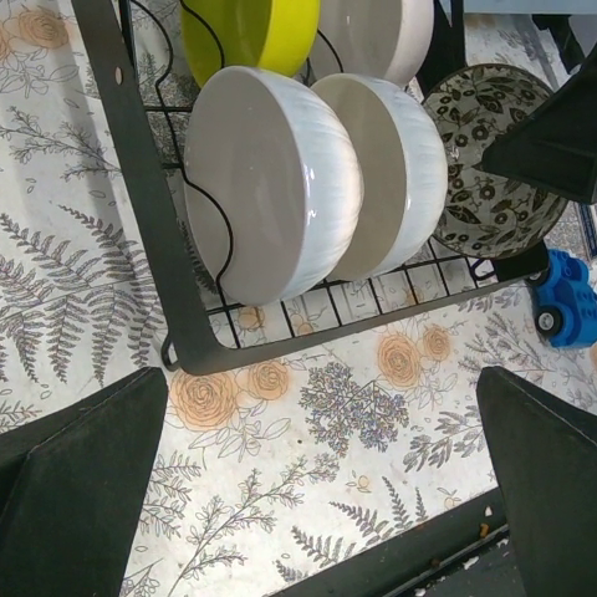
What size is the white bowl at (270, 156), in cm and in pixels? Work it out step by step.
True size ≈ 10.7 cm
Edges: (241, 67), (309, 287)
Size in pixels = √((309 - 241)² + (287 - 67)²) = 230 px
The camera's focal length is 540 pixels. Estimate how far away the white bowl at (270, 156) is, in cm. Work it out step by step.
Depth = focal length × true size / size in pixels = 540 × 10.7 / 230 = 25.1 cm
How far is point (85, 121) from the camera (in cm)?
31.4
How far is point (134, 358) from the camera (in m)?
0.287
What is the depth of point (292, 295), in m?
0.267
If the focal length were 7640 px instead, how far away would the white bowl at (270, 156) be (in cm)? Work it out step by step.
Depth = focal length × true size / size in pixels = 7640 × 10.7 / 230 = 355.4 cm
